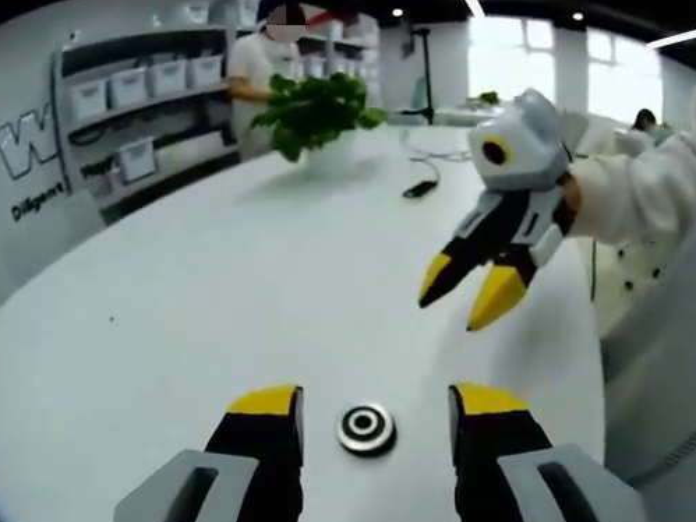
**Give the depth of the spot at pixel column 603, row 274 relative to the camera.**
roughly 131.3 centimeters

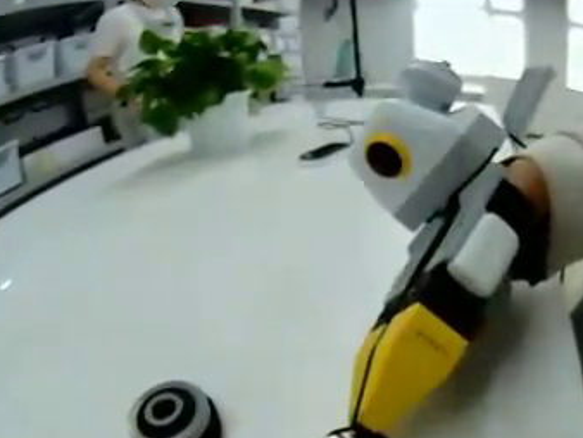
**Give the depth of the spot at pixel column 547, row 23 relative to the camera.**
roughly 373.5 centimeters

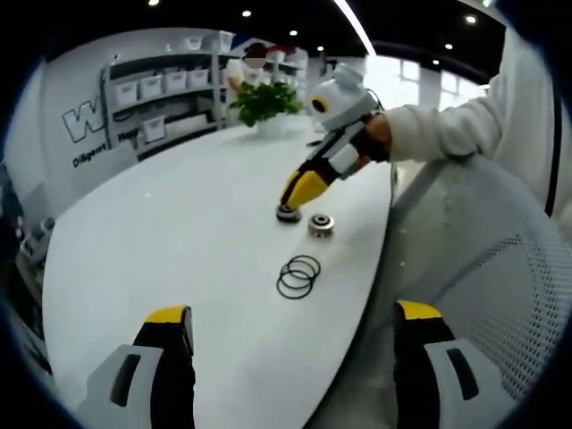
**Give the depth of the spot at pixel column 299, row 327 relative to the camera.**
roughly 18.0 centimeters

